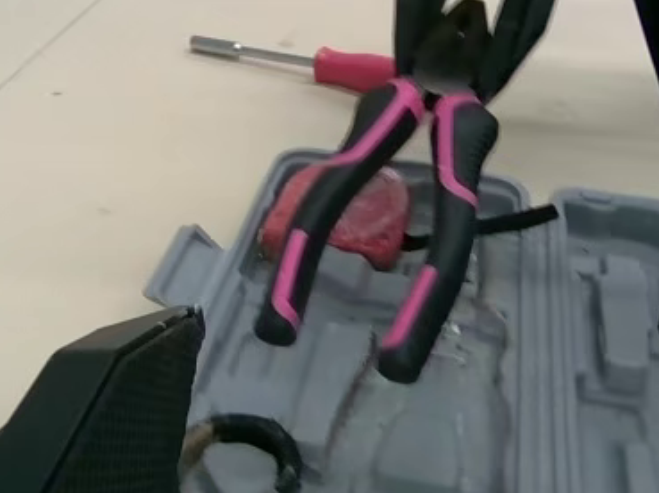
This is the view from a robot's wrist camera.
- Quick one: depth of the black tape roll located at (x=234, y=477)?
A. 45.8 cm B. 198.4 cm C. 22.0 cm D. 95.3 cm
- C
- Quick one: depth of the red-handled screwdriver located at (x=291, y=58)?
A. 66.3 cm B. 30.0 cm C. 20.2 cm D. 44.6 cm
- D
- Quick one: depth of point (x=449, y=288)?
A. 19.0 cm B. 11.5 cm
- A
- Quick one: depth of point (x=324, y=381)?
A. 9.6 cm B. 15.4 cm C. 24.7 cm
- C
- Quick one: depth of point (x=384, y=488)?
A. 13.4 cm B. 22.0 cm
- B
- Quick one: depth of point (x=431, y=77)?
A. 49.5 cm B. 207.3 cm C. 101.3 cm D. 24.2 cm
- D
